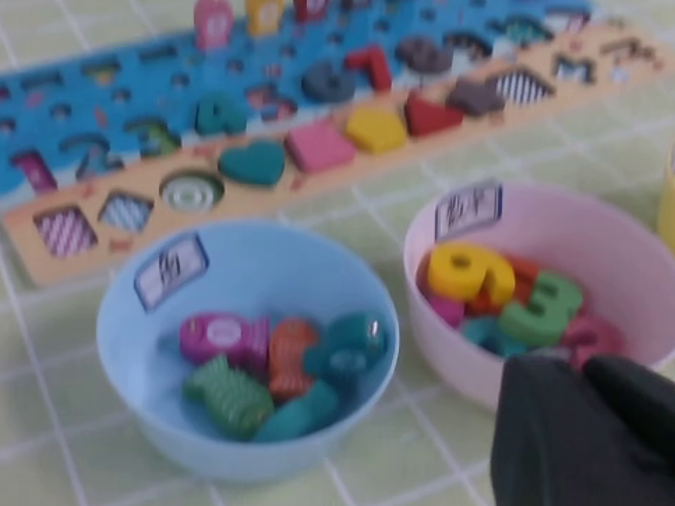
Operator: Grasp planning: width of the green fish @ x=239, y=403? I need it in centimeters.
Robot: About 2.4 centimeters across.
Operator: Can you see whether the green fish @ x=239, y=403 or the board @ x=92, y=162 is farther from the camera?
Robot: The farther one is the board.
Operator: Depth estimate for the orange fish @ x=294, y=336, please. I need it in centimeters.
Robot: Estimated at 37.0 centimeters.
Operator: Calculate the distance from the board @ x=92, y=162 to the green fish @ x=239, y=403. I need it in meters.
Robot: It's about 0.182 meters.
